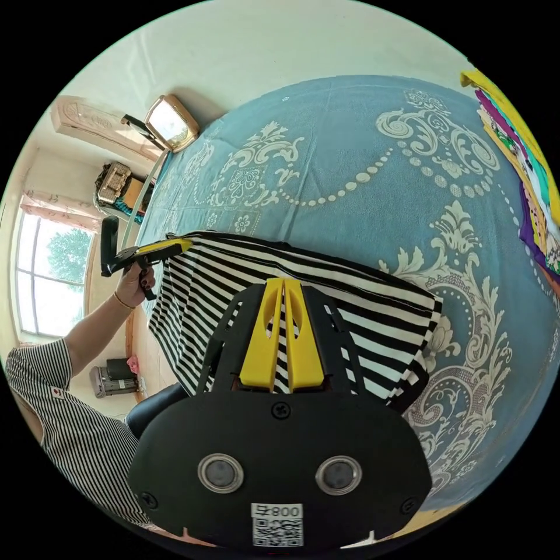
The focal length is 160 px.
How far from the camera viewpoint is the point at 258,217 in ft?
0.793

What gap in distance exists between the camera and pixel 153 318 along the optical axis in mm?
372

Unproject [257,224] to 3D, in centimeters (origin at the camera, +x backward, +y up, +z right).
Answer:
(-24.0, 9.1, -3.4)

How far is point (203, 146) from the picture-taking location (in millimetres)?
464

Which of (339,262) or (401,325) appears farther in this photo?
(339,262)

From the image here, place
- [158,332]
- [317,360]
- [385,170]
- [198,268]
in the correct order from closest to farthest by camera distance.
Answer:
1. [317,360]
2. [385,170]
3. [198,268]
4. [158,332]

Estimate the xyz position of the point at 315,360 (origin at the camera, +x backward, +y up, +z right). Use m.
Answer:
(-0.066, -0.034, 0.016)

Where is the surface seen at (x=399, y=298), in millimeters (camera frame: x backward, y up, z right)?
(-125, -13, 109)

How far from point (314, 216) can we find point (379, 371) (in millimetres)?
187

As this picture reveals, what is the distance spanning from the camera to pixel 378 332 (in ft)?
0.431

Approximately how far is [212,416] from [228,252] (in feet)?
0.785

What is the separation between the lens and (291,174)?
0.736ft

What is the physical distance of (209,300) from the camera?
0.265m

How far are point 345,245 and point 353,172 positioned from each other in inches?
4.13

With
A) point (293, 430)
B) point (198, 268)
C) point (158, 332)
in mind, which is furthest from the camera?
point (158, 332)

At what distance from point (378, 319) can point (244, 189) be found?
301 mm

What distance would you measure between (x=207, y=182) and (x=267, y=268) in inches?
13.60

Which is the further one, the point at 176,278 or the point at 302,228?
the point at 176,278

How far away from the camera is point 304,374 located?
61mm

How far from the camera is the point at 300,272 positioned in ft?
0.591

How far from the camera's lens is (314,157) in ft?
0.676

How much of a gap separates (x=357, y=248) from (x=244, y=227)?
178 millimetres

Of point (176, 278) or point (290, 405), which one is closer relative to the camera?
point (290, 405)
